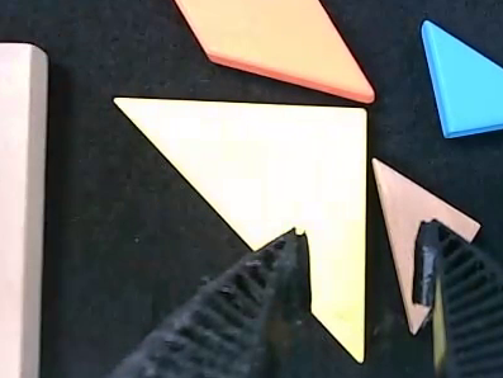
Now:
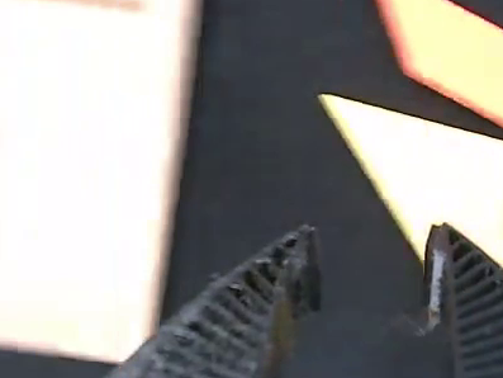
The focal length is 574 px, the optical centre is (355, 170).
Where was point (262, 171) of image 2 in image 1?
[69, 195]
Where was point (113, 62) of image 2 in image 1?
out of view
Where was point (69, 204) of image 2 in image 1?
out of view
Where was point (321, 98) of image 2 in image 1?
[116, 103]
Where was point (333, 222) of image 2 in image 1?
[159, 231]
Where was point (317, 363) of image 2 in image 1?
out of view
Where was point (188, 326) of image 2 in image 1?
on the gripper
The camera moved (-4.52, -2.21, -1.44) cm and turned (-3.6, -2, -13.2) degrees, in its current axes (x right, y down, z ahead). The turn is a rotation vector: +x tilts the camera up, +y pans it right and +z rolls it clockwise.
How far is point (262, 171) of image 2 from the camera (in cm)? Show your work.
Same point in image 1: (69, 195)
Lens distortion: small
With the camera's turn undone = (69, 195) rotated by (3.6, 2, 13.2) degrees = (99, 96)
Parallax in x = 99 - 262 = -163 px
Pixels from centre = 99 - 355 = -256 px
Depth = (focal length * move right - pixels from centre * move ahead) / parallax = (574 * (-4.52) - (-256) * (-1.44)) / (-163) = (-2594.48 - 368.64) / (-163) = -2963.12 / (-163) = 18.2 cm
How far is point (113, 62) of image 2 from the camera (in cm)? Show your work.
Same point in image 1: out of view, so can't triangulate
Estimated depth ~ 18.1 cm
